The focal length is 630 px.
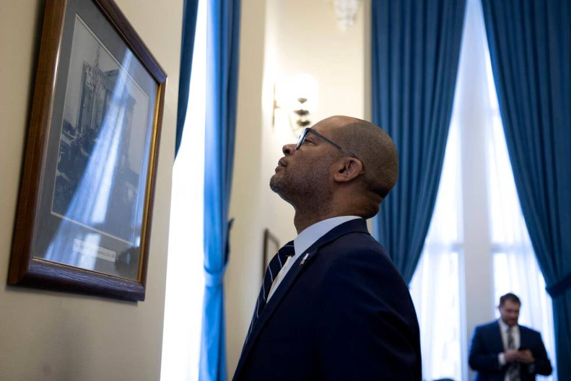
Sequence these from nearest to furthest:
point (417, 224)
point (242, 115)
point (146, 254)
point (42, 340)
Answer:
point (42, 340) < point (146, 254) < point (242, 115) < point (417, 224)

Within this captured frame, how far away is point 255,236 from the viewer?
16.9 feet

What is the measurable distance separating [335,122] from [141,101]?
66 cm

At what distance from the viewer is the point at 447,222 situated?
22.2ft

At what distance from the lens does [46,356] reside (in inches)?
59.9

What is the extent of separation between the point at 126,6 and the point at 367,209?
40.0 inches

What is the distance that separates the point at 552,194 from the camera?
661 centimetres

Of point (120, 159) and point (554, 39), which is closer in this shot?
point (120, 159)

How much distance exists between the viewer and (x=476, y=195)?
6754 millimetres

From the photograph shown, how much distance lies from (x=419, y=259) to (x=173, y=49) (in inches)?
177

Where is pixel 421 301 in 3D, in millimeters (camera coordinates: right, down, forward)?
(1406, 1144, 6473)

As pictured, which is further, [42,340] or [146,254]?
[146,254]

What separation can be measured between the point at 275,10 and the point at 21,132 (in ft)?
16.9

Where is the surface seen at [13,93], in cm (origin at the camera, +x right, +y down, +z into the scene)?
(-58, -21, 134)

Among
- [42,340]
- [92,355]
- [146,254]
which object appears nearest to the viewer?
[42,340]

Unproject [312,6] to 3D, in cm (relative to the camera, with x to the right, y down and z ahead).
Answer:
(30, -205, 698)

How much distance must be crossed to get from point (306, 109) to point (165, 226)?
380 centimetres

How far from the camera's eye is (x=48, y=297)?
1513 millimetres

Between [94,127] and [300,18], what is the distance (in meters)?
5.53

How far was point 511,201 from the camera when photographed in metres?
6.75

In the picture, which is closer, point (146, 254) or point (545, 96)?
point (146, 254)

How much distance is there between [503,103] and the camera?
269 inches

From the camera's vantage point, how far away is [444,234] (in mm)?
6715
